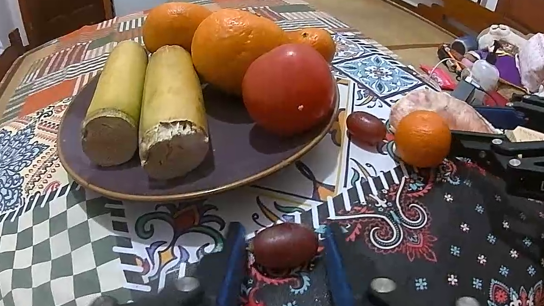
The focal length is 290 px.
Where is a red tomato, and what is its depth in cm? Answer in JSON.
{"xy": [289, 84], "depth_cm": 13.2}
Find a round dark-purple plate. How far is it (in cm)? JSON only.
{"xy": [243, 153], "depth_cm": 15.3}
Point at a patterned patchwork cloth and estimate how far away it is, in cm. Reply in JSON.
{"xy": [52, 243], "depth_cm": 11.2}
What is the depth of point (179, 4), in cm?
18.8
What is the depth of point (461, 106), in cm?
18.6
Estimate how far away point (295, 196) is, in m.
0.148
